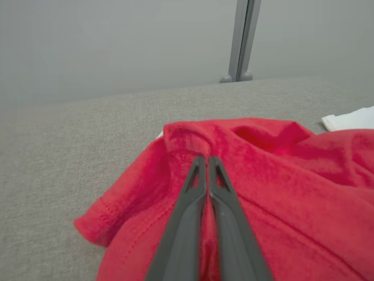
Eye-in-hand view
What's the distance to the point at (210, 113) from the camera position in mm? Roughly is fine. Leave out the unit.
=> 238
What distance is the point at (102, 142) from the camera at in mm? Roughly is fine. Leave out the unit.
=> 205
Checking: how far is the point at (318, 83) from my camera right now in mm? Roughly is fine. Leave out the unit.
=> 306
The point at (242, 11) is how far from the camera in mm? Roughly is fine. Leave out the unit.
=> 489
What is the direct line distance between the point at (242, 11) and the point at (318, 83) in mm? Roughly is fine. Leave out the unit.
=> 304
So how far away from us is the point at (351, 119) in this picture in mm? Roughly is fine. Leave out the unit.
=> 215
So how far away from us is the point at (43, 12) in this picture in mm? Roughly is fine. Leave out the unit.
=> 421
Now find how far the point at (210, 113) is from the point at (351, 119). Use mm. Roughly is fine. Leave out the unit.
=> 173
